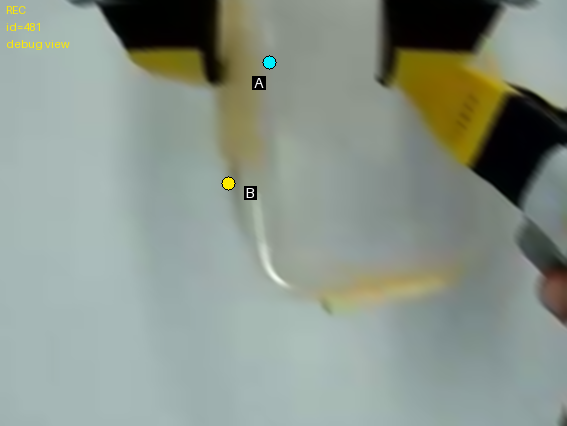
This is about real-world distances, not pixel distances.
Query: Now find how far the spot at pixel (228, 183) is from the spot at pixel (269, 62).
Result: Approx. 7.1 centimeters.
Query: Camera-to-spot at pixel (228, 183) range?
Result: Approx. 19.6 centimeters.
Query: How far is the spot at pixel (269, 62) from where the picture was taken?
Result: Approx. 19.2 centimeters.
